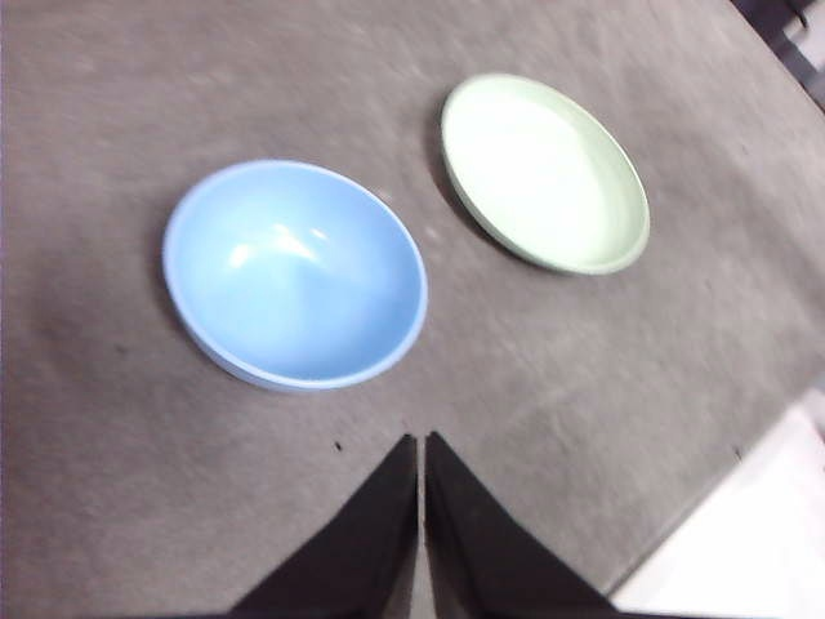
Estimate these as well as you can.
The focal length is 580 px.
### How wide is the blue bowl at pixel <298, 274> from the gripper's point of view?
about 13.9 cm

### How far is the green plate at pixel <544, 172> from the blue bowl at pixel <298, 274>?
about 26.5 cm

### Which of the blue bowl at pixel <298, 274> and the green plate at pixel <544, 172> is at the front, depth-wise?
the blue bowl

